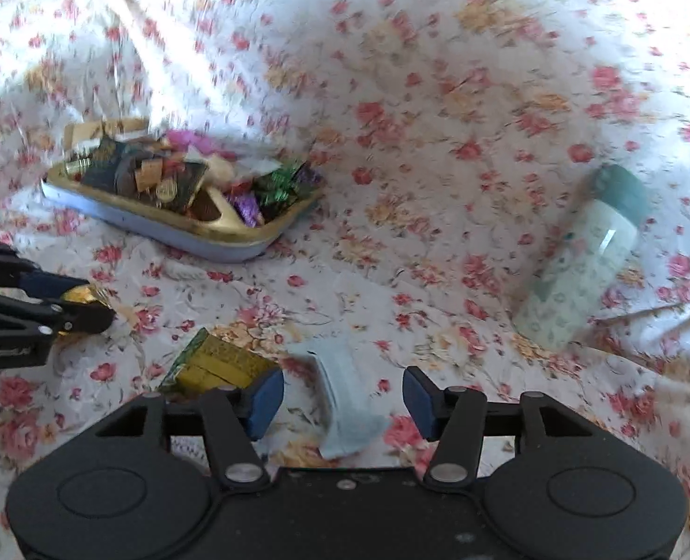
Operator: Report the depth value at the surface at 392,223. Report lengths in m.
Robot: Approximately 0.393m.
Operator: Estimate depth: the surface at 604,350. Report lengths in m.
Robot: Approximately 0.276m.
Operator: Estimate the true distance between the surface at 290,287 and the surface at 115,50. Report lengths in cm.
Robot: Approximately 42.0cm.
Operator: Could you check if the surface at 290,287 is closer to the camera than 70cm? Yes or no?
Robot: Yes.
